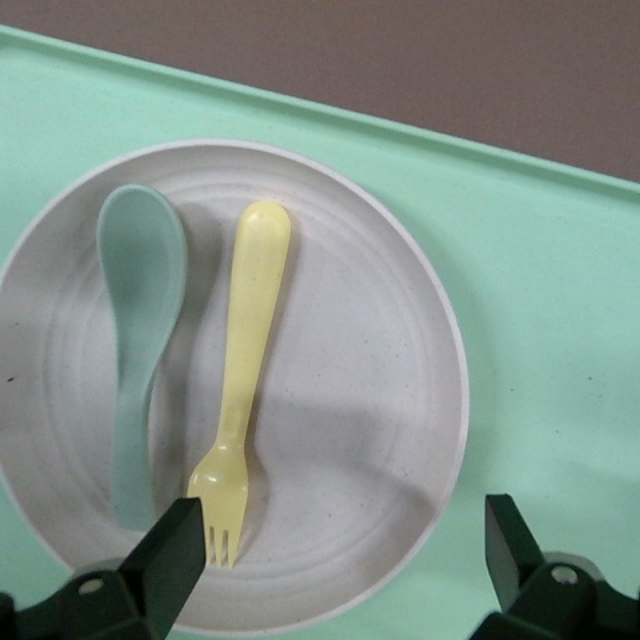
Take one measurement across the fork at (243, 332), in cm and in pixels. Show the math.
True span ≈ 15.7 cm
Edges: (206, 563), (265, 200)
Apparent span = √((265 - 206)² + (563 - 200)²) = 368 px
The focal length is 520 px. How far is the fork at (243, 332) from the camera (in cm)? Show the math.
Depth = focal length × true span / apparent span = 520 × 15.7 / 368 = 22.2 cm
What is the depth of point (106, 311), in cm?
21.7
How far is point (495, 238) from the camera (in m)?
0.208
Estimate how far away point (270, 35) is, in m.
0.211
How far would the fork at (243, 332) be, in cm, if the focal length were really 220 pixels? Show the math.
Depth = focal length × true span / apparent span = 220 × 15.7 / 368 = 9.4 cm
